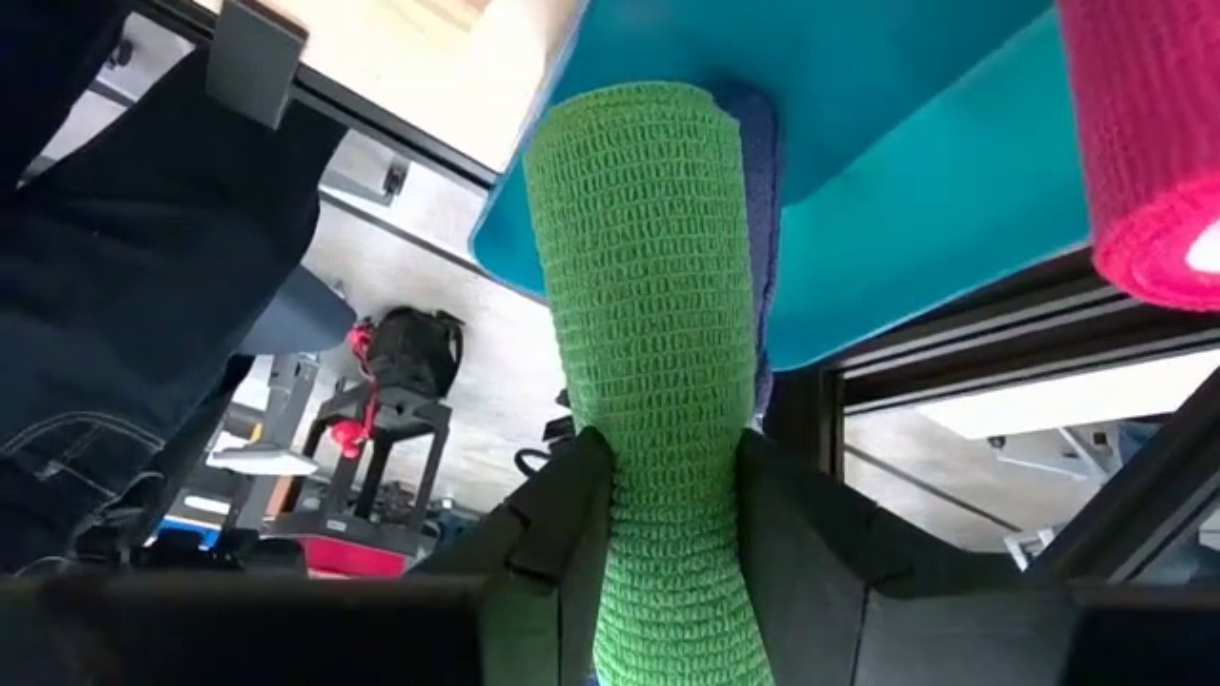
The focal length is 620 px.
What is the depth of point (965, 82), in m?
0.178
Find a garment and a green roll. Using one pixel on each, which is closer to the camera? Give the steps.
Garment: pixel (159, 231), depth ≈ 53.7 cm
Green roll: pixel (633, 159), depth ≈ 10.0 cm
Comparison: 10.0 < 53.7
Answer: green roll
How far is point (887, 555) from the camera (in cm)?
6.3
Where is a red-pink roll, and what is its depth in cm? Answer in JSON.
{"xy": [1140, 44], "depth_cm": 8.7}
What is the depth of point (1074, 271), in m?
0.245
